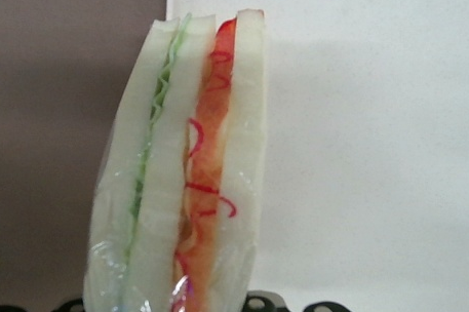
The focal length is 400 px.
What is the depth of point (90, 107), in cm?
23.7
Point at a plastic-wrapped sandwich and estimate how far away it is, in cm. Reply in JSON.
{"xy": [178, 207], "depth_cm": 12.0}
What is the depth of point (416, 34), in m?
0.21
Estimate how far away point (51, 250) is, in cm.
26.7
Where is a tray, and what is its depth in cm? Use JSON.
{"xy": [409, 196], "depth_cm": 23.4}
